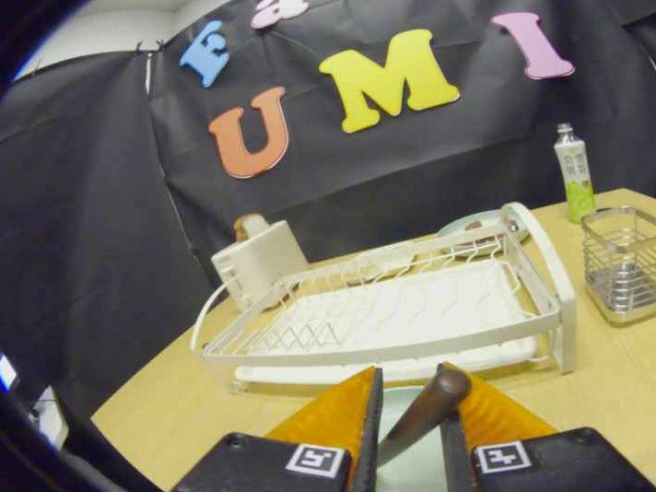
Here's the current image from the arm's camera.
Distance of pixel (548, 391) from the lens (inches)? 6.3 inches, roughly.
Distance of pixel (233, 362) from the lens (inches)? 11.5 inches, roughly.
Distance of pixel (436, 184) from the lens (inches)? 30.2 inches, roughly.
Distance of pixel (276, 405) from the lens (inches)? 11.6 inches, roughly.
Distance of pixel (306, 219) from the lens (inches)? 36.6 inches, roughly.
Distance of pixel (477, 140) from the lens (inches)? 27.0 inches, roughly.
Based on this photo, what's the distance between pixel (548, 391) and pixel (436, 184) (inches)? approx 27.8 inches
How far off is pixel (382, 190) from whoever took this picture (inches)? I'd estimate 32.5 inches.
